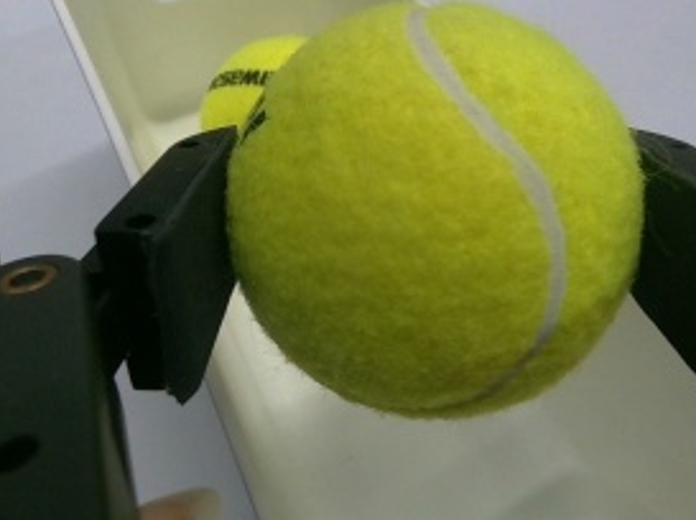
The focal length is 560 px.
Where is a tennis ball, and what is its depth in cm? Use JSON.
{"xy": [437, 172], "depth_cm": 7.3}
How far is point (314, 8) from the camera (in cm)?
23.4
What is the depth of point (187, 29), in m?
0.23
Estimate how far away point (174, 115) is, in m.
0.26
